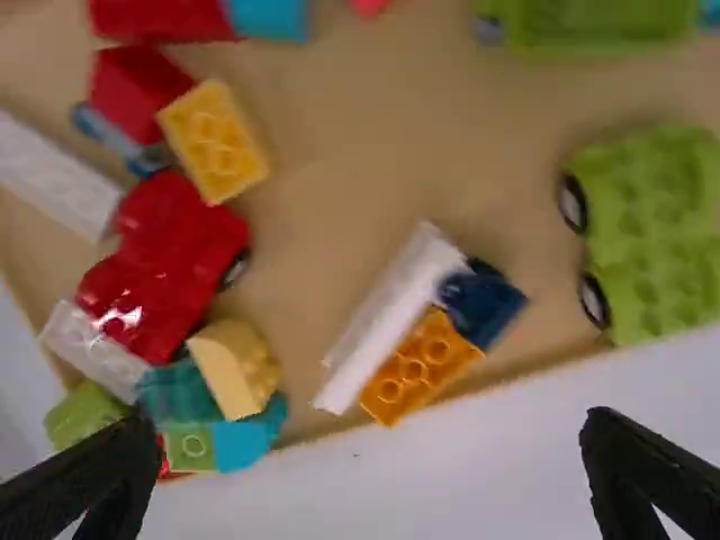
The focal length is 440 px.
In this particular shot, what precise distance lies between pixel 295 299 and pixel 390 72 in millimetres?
125

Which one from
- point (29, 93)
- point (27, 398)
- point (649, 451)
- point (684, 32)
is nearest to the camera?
point (649, 451)

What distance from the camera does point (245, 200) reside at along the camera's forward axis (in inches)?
9.07

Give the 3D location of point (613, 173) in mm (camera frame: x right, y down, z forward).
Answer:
(104, -43, 186)

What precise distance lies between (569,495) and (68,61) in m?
0.36

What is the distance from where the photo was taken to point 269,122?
22.0 cm

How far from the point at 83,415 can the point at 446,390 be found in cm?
20.0

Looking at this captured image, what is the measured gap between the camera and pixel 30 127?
229 millimetres

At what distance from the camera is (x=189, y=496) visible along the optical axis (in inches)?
11.02

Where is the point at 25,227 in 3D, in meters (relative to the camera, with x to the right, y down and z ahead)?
(-0.195, -0.026, 0.246)

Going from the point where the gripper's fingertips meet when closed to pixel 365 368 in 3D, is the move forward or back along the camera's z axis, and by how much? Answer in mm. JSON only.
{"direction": "forward", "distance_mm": 107}

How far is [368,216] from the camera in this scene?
0.742 feet

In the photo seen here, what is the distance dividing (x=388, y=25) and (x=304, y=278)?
0.13m

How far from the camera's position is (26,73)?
0.743 feet

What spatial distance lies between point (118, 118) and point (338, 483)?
0.762ft

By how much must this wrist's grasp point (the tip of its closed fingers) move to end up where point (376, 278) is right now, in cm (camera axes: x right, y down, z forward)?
(0.3, -3.2, 13.8)

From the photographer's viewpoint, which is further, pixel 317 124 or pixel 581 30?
pixel 317 124

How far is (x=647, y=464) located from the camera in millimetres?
73

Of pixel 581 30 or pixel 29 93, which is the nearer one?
pixel 581 30

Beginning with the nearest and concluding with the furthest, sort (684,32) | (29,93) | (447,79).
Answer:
1. (684,32)
2. (447,79)
3. (29,93)

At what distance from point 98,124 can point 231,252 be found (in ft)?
0.29

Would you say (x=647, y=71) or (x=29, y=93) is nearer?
(x=647, y=71)

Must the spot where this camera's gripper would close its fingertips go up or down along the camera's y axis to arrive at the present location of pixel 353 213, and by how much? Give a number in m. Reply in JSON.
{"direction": "up", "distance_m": 0.066}

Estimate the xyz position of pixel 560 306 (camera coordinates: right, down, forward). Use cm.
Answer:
(9.9, 1.7, 22.6)

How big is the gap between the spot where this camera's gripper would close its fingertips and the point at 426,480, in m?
0.19

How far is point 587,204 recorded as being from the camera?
19.0cm

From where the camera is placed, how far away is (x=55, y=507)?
0.07m
